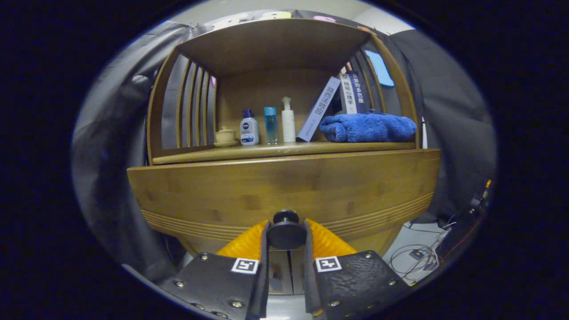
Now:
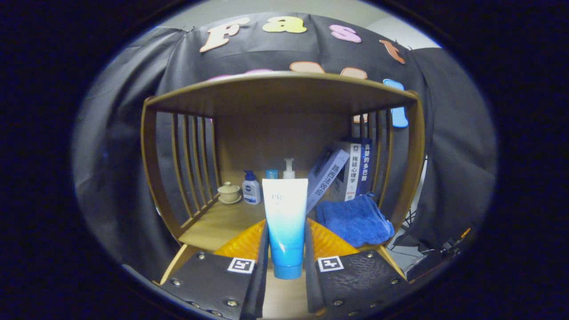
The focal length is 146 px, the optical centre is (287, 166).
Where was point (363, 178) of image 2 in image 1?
[360, 101]
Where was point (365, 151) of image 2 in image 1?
[353, 78]
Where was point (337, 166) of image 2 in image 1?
[331, 88]
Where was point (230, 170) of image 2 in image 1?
[228, 120]
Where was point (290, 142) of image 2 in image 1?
[286, 91]
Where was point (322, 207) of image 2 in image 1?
[325, 121]
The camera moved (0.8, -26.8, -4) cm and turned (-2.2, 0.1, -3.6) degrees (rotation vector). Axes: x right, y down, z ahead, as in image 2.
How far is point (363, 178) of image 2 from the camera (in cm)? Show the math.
Same point in image 1: (360, 101)
Lens distortion: too large to triangulate
Estimated depth ≈ 39.0 cm
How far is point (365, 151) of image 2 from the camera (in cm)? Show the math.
Same point in image 1: (353, 78)
Lens distortion: too large to triangulate
Estimated depth ≈ 37.3 cm
